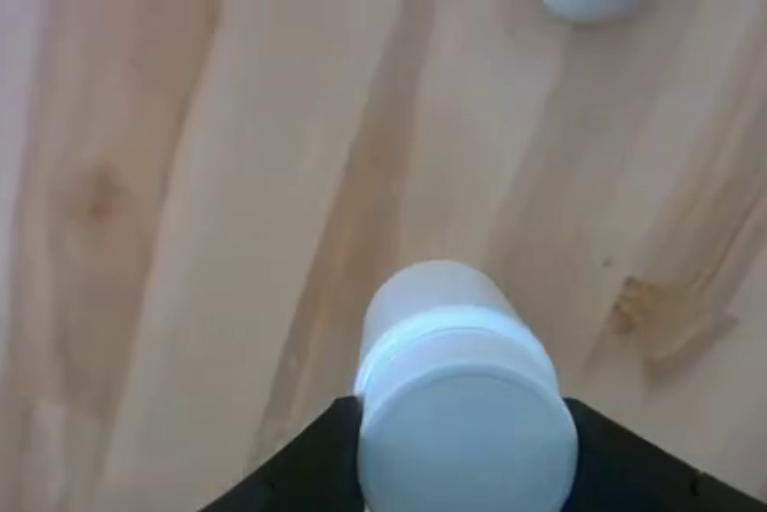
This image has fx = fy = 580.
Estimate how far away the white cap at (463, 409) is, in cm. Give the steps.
Real span ≈ 3.5 cm
Opposite edges: (363, 414), (566, 405)
Span in pixels = √((566 − 363)² + (414 − 405)²) = 203 px
Distance from the camera = focal length × real span ÷ span in pixels = 580 × 3.5 ÷ 203 = 10.0 cm
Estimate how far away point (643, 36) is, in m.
0.161
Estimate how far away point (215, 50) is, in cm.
15.9
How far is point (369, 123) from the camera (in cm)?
16.6
